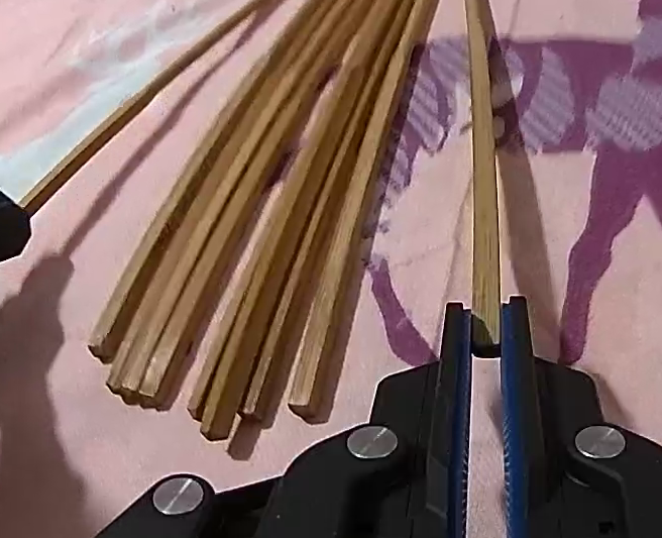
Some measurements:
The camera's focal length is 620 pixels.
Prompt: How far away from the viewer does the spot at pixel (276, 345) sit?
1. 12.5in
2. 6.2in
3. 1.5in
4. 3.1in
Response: 2

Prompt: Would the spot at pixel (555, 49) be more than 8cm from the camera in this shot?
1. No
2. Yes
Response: 2

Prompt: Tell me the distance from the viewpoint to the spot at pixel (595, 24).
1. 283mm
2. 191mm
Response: 2

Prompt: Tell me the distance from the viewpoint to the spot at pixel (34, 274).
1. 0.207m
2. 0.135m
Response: 1

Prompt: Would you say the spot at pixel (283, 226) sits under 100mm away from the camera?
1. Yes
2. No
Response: 2

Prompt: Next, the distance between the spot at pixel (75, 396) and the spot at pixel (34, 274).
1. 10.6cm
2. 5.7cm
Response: 2

